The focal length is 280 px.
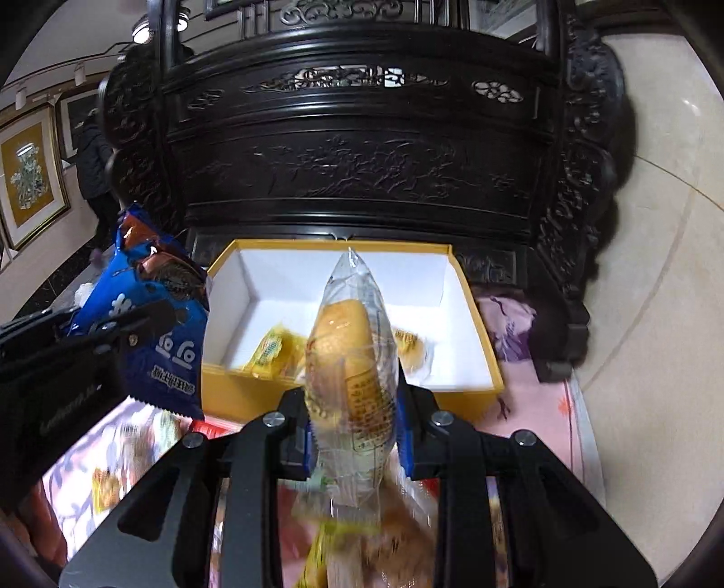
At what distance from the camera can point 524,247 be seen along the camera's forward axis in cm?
39.6

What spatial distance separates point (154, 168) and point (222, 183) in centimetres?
13.2

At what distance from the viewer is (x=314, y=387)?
3.50 inches

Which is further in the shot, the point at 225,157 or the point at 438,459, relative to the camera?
the point at 225,157

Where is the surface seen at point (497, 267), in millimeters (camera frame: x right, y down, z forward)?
(219, -45, 400)

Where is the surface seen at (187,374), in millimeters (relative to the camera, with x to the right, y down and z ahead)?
(-99, 45, 132)

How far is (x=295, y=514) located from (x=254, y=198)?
0.43 meters

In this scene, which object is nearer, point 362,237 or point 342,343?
point 342,343

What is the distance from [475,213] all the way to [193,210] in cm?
48.7

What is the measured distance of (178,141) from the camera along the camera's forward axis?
0.34 metres

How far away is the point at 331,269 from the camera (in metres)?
0.40

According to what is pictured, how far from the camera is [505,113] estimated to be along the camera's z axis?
0.915 ft

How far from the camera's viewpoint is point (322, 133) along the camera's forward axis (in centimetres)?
33.8

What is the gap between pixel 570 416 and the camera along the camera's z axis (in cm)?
27.1

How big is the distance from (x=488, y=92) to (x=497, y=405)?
1.345 feet

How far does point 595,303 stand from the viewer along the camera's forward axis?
0.30 meters

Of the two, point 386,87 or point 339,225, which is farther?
point 339,225

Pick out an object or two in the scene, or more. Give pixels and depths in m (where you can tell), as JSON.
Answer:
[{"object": "blue packet", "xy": [175, 368], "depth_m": 0.126}, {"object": "clear-wrapped bun", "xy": [351, 358]}]
